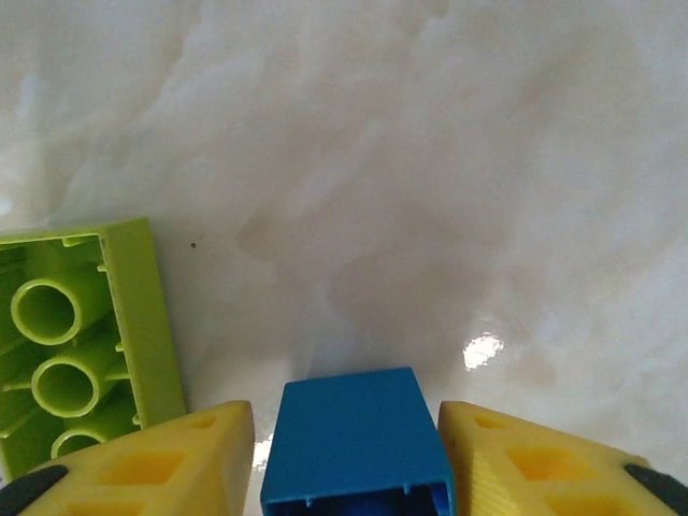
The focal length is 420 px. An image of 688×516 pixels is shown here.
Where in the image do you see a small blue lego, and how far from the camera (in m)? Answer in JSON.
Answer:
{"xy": [355, 441], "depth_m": 0.078}

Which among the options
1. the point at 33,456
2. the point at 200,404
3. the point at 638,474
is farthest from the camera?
the point at 200,404

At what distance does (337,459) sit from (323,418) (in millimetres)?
14

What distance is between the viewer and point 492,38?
94 mm

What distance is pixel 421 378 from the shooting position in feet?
0.36

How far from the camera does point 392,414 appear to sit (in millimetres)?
86

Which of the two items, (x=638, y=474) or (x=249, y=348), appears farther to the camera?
(x=249, y=348)

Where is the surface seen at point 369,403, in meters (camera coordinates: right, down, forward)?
(0.005, 0.030, 0.091)

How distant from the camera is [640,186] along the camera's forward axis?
0.10 m

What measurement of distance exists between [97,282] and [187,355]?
29 millimetres

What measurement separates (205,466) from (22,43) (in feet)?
0.32

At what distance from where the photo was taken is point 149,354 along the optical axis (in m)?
0.09

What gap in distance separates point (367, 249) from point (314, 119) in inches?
1.29

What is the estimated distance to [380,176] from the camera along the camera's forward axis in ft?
0.33

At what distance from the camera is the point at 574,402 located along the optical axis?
0.11 metres

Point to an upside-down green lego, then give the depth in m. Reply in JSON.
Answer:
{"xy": [76, 345], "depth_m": 0.088}

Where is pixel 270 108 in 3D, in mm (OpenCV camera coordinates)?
(-17, -35, 96)

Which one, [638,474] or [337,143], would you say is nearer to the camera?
[638,474]

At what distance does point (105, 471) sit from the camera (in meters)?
0.06
